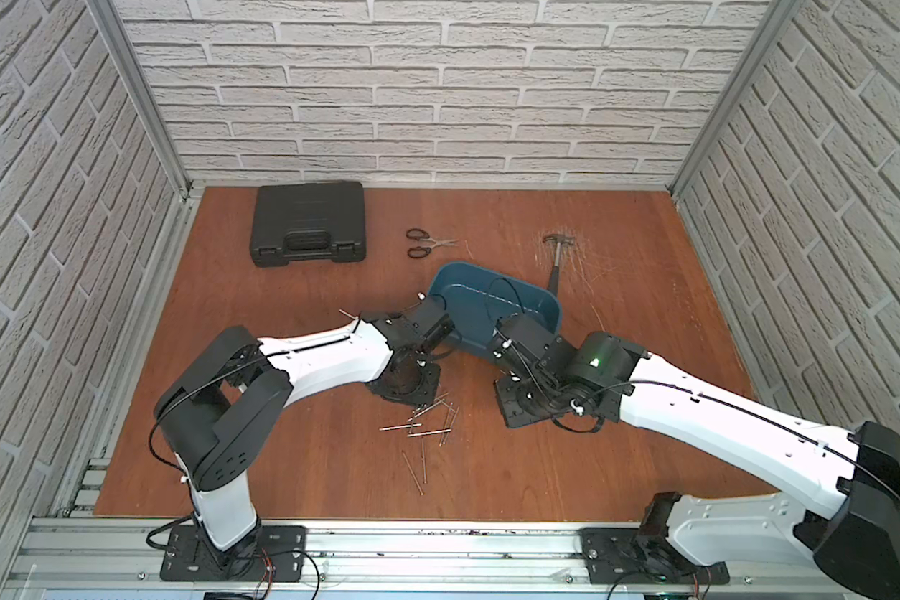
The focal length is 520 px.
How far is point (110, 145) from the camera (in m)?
0.978
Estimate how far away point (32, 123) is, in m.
0.760
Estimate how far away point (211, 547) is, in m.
0.615
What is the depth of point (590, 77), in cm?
105.1
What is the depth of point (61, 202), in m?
0.829
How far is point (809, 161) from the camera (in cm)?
86.8
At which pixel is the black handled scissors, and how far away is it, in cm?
(417, 251), 111.1 cm
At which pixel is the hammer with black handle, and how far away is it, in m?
(560, 241), 1.122 m
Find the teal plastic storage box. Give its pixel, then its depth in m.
(478, 299), 1.041 m
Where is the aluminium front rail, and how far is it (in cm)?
(408, 560), 76.8 cm
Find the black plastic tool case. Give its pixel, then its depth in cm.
(293, 221), 110.5 cm
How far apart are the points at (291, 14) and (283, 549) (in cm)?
88.1
